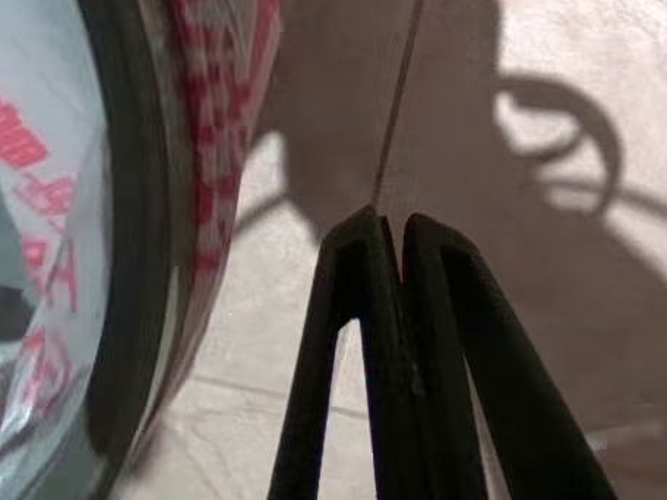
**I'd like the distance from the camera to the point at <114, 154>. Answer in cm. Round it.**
16 centimeters.

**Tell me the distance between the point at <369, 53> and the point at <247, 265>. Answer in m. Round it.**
0.12 meters.

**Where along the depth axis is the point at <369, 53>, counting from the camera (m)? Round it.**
0.41 meters.

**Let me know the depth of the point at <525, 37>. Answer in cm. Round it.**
41 centimeters.

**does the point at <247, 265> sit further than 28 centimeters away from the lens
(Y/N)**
Y.

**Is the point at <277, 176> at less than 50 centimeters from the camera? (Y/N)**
Y.

